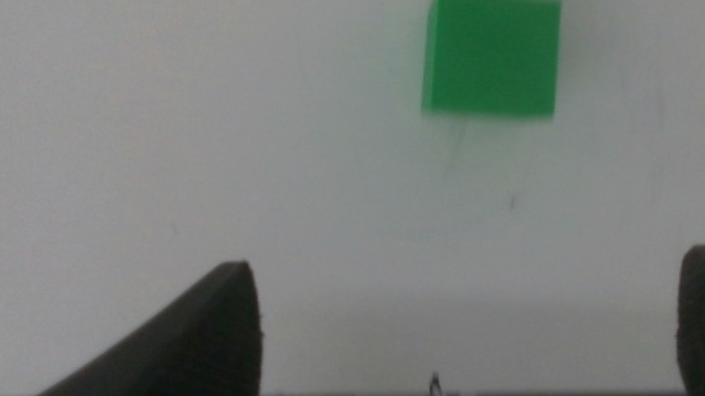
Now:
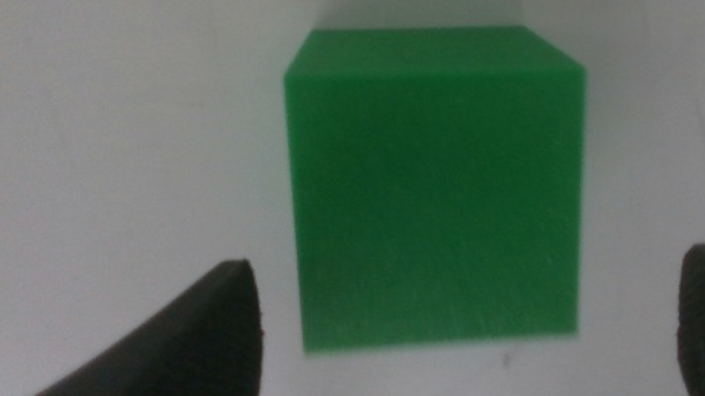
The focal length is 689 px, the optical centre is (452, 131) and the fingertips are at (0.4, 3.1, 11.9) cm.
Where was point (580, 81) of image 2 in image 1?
[559, 8]
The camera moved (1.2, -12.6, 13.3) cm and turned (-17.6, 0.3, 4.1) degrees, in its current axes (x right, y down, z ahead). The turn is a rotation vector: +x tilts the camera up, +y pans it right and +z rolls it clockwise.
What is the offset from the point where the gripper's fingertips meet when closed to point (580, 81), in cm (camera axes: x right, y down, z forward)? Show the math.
Same point in image 1: (559, 8)
Lens distortion: small
Corrected for the turn = (559, 8) rotated by (17.6, -0.3, -4.1) degrees = (549, -239)
Shift in y = -239 - 81 = -320 px
Pixels from centre = -239 - 131 = -370 px
Depth = (focal length * move down - pixels from centre * move ahead) / shift = (689 * (-12.6) - (-370) * 13.3) / (-320) = (-8681.4 - (-4921)) / (-320) = -3760.4 / (-320) = 11.8 cm
Right of the camera = (x - centre x) * depth / focal length = (580 - 452) * 11.8 / 689 = 2.2 cm
Down from the camera = (y - centre y) * depth / focal length = (81 - 131) * 11.8 / 689 = -0.9 cm
Offset = (right, down, depth) - fingertips = (2.2, -0.9, 11.8) - (0.4, 3.1, 11.9) = (1.8, -4.0, -0.1) cm
Would closing now pinch that exact spot? no
